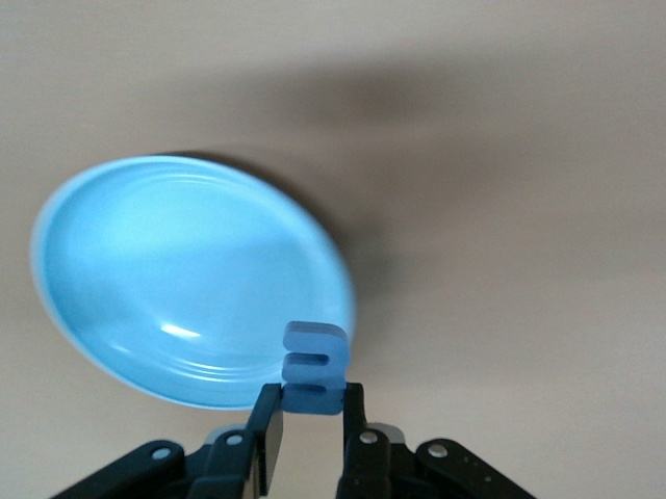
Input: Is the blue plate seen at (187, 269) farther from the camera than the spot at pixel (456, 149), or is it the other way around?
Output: The blue plate seen at (187, 269)
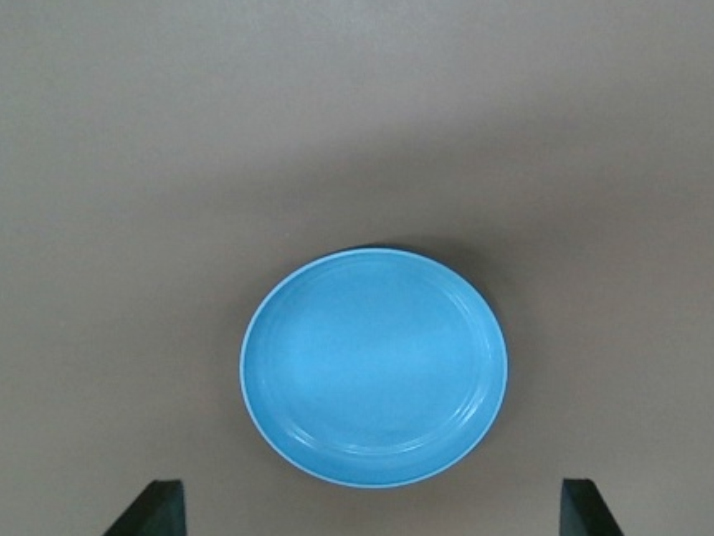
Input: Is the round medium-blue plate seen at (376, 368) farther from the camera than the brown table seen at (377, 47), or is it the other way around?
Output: The round medium-blue plate
